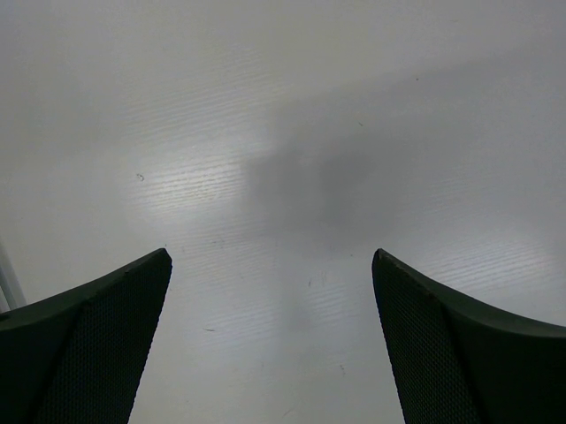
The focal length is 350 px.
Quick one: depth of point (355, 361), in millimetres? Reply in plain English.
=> Point (355, 361) sits about 368 millimetres away.
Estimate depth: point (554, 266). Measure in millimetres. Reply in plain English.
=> Close to 350 millimetres.
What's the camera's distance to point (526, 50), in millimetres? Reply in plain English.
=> 313 millimetres, roughly.
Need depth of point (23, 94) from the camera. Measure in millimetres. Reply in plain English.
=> I'd estimate 321 millimetres.
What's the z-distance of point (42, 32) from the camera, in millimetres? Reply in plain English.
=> Depth: 312 millimetres.
